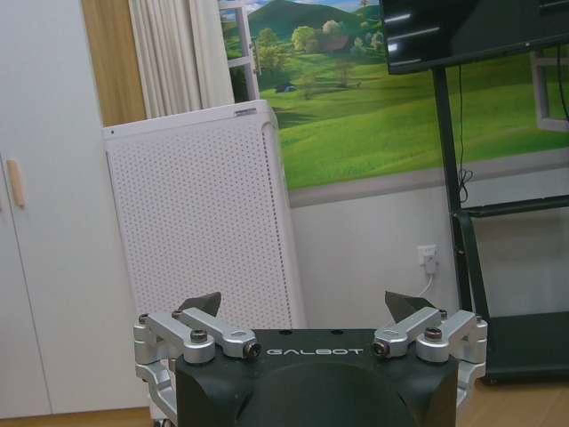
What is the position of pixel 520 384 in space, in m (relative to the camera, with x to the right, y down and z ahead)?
(0.793, 0.562, 1.174)

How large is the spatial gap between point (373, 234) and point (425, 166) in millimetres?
370

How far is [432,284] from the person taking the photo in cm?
157.3

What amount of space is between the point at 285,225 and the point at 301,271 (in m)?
0.565

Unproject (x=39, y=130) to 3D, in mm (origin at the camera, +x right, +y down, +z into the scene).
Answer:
(-809, -290, 1141)

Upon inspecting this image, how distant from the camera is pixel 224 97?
1.437m

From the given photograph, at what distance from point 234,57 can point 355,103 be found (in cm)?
57.6

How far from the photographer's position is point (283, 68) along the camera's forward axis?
5.061 ft

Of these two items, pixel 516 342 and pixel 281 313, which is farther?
pixel 516 342

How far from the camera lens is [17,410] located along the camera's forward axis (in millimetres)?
1244

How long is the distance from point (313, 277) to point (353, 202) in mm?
392

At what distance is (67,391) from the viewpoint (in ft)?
4.008

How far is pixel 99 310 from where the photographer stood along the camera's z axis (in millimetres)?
1180

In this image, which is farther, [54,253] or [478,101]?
[478,101]

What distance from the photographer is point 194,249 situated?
3.593 feet

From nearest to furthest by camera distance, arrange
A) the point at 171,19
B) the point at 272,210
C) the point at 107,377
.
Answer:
the point at 272,210 → the point at 107,377 → the point at 171,19

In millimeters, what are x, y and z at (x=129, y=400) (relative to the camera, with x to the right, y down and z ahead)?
(-542, 632, 1204)

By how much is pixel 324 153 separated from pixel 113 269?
962 millimetres

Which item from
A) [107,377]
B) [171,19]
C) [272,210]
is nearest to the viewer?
[272,210]

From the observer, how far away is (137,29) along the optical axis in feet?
4.699

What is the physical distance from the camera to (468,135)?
1500mm

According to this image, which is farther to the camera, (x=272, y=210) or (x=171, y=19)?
(x=171, y=19)

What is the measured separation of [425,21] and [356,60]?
325mm
